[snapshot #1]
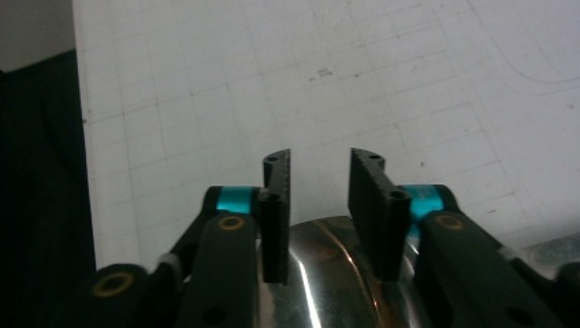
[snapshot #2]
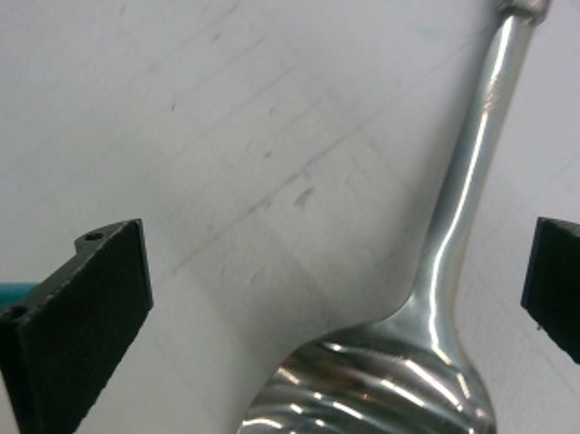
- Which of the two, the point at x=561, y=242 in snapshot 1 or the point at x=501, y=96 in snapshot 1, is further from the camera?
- the point at x=501, y=96 in snapshot 1
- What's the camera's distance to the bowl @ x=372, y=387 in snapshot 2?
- 16.2 centimeters
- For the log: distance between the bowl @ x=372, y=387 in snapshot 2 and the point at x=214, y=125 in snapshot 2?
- 13.1 centimeters
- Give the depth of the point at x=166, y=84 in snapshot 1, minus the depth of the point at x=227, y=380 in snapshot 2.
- 2.6 centimeters
